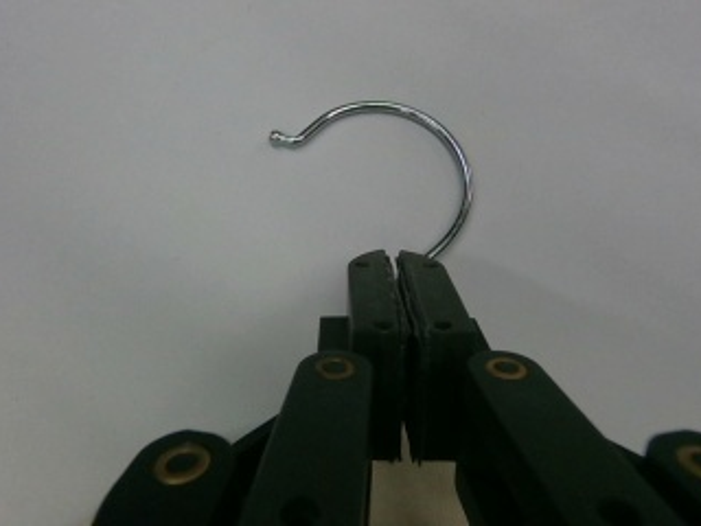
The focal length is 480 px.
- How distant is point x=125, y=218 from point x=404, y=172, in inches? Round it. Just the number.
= 3
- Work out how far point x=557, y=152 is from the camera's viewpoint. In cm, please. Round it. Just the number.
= 12
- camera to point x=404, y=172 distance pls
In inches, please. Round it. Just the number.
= 5
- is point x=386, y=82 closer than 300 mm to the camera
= yes
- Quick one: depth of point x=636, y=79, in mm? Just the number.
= 125
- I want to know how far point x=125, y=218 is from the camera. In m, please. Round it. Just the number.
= 0.12
